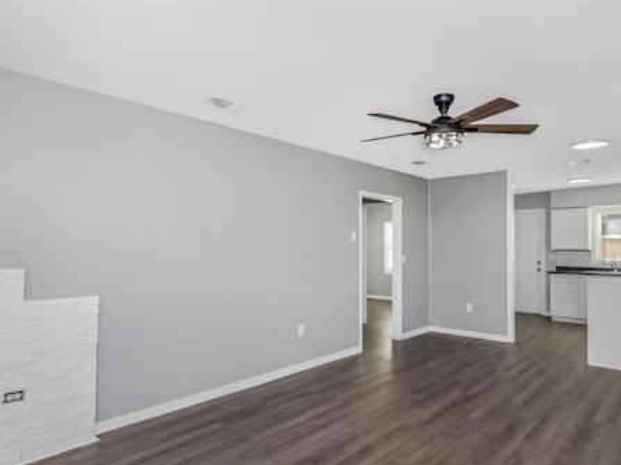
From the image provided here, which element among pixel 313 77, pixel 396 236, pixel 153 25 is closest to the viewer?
pixel 153 25

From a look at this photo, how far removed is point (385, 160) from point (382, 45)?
10.2ft

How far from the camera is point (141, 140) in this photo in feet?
11.7

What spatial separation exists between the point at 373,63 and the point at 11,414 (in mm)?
3225

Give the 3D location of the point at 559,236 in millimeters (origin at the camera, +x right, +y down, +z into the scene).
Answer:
(4812, 83, 7742)

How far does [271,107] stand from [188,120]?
0.83 meters

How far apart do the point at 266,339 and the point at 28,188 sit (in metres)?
2.44

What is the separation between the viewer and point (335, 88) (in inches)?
120

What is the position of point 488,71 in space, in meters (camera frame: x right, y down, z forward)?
(1.15, -1.03, 2.65)

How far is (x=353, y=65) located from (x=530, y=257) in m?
7.25

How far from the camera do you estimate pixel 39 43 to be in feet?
8.53

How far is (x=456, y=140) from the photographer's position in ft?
9.92

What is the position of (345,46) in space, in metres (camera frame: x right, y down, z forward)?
(0.21, -1.06, 2.43)

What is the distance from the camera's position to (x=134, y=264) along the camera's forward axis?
3498 mm

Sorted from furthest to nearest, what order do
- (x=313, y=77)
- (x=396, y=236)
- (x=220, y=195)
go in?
(x=396, y=236), (x=220, y=195), (x=313, y=77)

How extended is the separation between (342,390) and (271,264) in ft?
4.83

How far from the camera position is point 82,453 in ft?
9.78

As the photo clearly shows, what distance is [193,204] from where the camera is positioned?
3.88 meters

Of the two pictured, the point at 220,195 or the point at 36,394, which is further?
the point at 220,195

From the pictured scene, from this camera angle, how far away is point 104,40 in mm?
2527

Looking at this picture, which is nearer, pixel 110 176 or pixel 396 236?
pixel 110 176

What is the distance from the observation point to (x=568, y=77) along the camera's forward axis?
8.87 feet

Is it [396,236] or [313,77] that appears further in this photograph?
[396,236]
